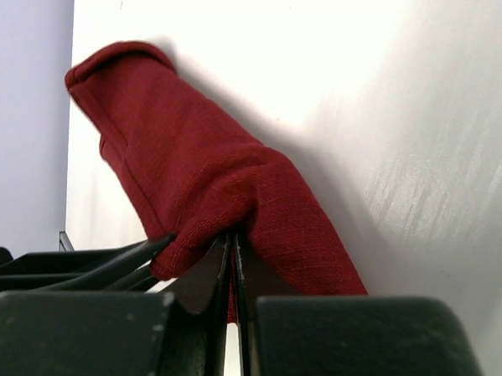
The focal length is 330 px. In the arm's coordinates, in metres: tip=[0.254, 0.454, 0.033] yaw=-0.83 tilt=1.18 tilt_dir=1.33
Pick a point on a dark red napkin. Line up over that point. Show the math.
Dark red napkin: pixel (197, 177)
Where the gripper would land: (261, 237)
Error right in the image ~ -0.013 m
Error up in the image ~ 0.028 m
Image right, in the arm's axes = (cos(yaw), sin(yaw)) = (cos(-0.83), sin(-0.83)) = (0.675, -0.738)
Image up, in the arm's axes = (-sin(yaw), cos(yaw)) = (0.738, 0.675)
Move = error right * image right + error up * image up = -0.013 * (0.675, -0.738) + 0.028 * (0.738, 0.675) = (0.012, 0.028) m
Target = tip + move = (0.254, 0.454) + (0.012, 0.028) = (0.266, 0.482) m
Length of the move = sqrt(0.012**2 + 0.028**2) = 0.030 m
Lined up before the move (within 0.02 m)? 0.030 >= 0.02, so no
